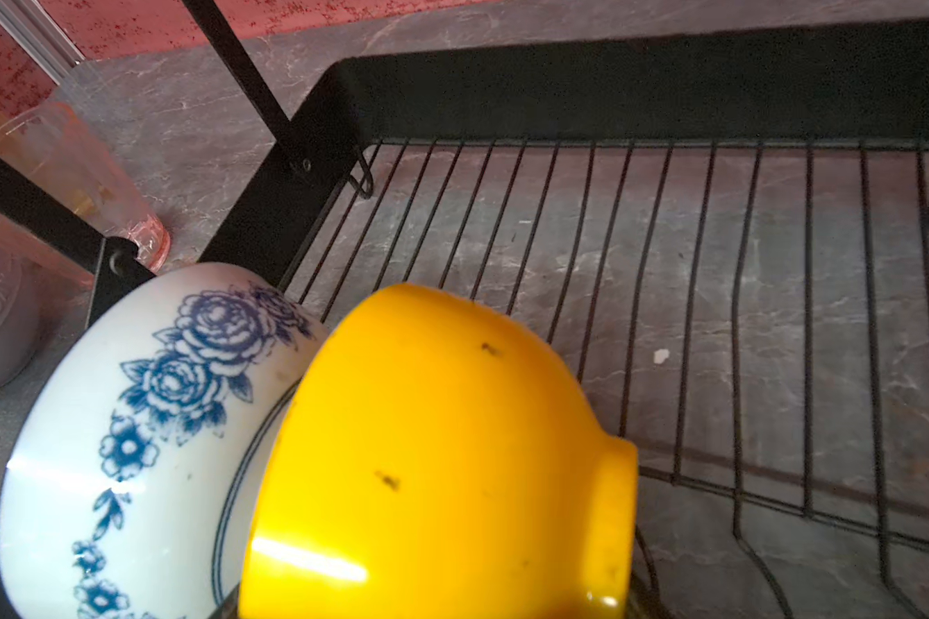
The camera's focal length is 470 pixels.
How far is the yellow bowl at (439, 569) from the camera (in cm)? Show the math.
Actual size ≈ 6.5 cm
Edge pixels: (256, 511), (629, 567)
Size in the image = √((629 - 256)² + (567 - 511)²) = 377 px
Depth = focal length × actual size / size in the image = 470 × 6.5 / 377 = 8.1 cm
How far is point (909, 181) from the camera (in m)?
0.198
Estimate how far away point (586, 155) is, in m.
0.254
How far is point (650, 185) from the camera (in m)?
0.232
